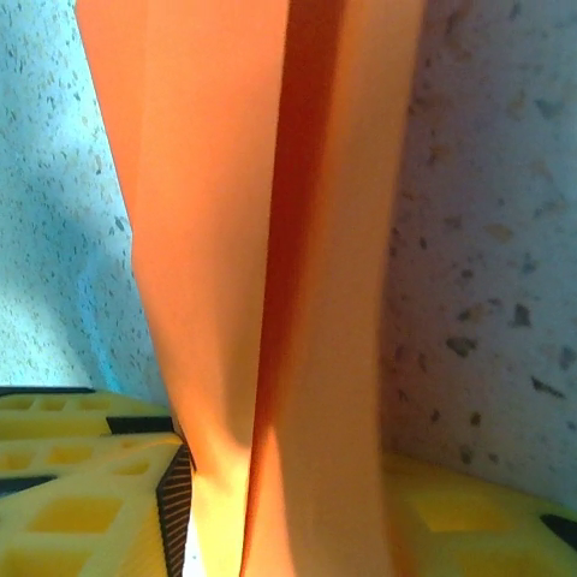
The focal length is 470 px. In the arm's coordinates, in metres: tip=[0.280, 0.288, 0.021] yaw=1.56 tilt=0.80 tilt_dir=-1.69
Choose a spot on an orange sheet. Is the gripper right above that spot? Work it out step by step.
Orange sheet: at (197, 105)
Going straight down, the gripper lands at: (288, 450)
Error right in the image ≈ -0.025 m
Error up in the image ≈ 0.067 m
Image right, in the arm's axes = (cos(yaw), sin(yaw)) = (cos(1.56), sin(1.56)) = (0.011, 1.000)
Image up, in the arm's axes = (-sin(yaw), cos(yaw)) = (-1.000, 0.011)
Move = error right × image right + error up × image up = -0.025 × (0.011, 1.000) + 0.067 × (-1.000, 0.011) = (-0.067, -0.024) m
New position = tip + move = (0.280, 0.288) + (-0.067, -0.024) = (0.213, 0.264) m
Distance to move = √((-0.067)² + (-0.024)²) = 0.071 m
Lined up (within 0.02 m)? 0.071 ≥ 0.02, so no
